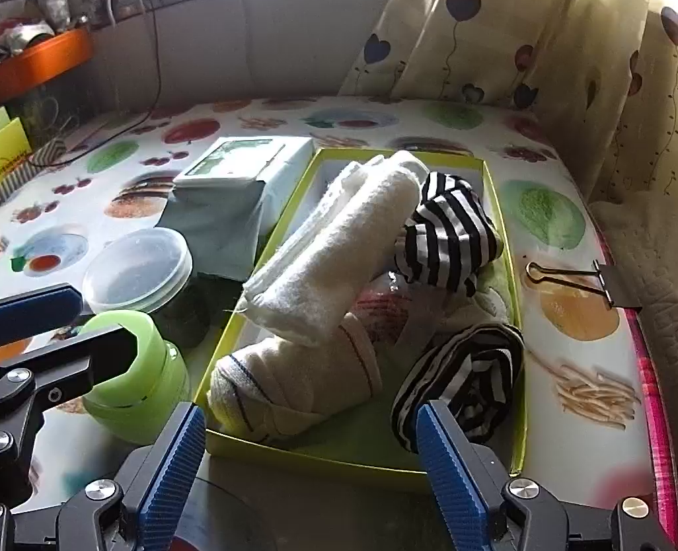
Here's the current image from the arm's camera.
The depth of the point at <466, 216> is 19.4 cm.
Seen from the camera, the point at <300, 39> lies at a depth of 59.9 cm.
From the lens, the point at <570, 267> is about 28.1 cm away.
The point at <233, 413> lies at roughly 16.9 cm from the camera.
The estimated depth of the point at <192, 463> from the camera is 9.6 cm.
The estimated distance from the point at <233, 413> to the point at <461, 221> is 14.1 cm.
